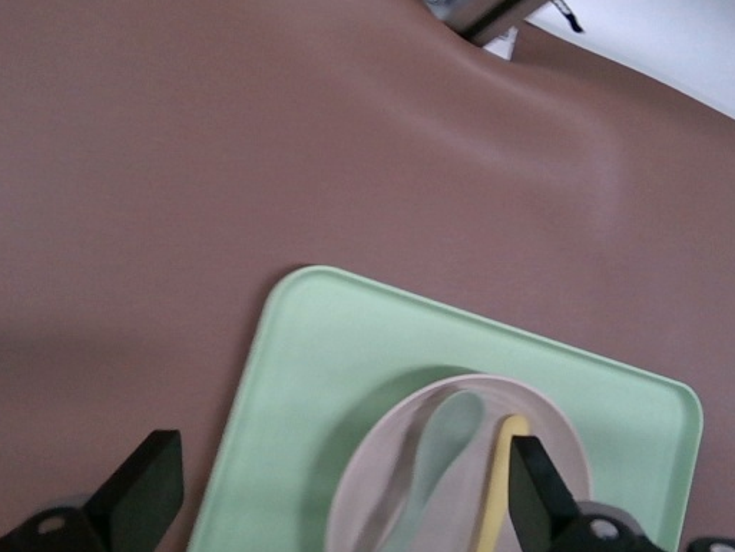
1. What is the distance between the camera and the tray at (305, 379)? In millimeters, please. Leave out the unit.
353
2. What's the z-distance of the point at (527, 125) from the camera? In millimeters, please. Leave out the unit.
410
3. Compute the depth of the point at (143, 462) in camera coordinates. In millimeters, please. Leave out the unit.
136
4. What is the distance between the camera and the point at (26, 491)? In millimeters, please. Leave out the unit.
308
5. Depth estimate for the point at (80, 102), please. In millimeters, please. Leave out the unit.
313
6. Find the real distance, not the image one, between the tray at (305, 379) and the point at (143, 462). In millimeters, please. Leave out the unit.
219
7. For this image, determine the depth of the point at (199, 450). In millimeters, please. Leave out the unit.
337
